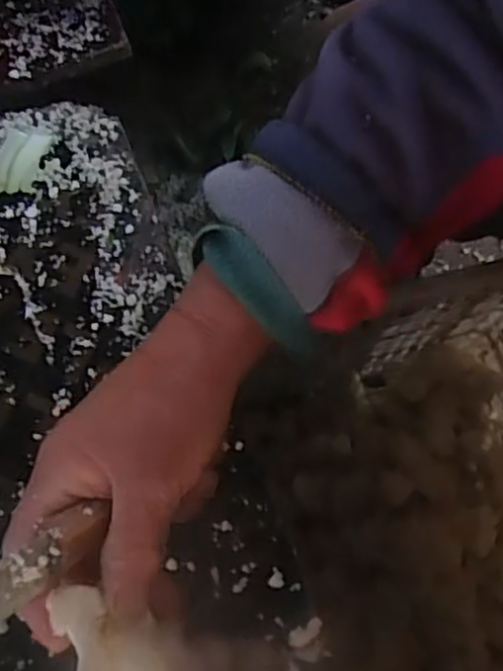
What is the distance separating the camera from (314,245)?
0.912ft

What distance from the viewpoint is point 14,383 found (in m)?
0.41

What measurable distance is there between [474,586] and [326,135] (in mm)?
541

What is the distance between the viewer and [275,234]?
27.7 cm

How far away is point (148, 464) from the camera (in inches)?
10.79

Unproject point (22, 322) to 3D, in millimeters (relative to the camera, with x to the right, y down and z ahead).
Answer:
(-142, -8, 424)

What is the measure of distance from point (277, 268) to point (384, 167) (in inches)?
2.46

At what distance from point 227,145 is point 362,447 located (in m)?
0.41

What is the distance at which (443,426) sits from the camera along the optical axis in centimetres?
72.5

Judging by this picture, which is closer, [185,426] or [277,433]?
[185,426]

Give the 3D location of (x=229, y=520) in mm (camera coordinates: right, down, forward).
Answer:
(-13, 101, 398)

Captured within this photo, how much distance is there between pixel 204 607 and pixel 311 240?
0.21m

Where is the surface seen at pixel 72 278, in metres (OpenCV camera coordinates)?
(-0.115, -0.037, 0.437)

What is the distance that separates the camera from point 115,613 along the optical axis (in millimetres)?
281

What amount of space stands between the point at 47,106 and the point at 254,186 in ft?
0.87

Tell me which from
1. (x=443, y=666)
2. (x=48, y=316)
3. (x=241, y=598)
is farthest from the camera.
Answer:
(x=443, y=666)

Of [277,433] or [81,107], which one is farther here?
[277,433]

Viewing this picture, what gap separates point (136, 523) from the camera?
27.2 centimetres

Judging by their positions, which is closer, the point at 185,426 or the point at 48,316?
the point at 185,426

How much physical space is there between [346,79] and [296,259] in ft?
0.27

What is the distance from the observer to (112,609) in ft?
0.92

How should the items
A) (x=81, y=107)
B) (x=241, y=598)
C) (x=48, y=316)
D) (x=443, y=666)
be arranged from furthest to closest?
(x=443, y=666), (x=81, y=107), (x=48, y=316), (x=241, y=598)

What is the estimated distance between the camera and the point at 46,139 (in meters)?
0.46
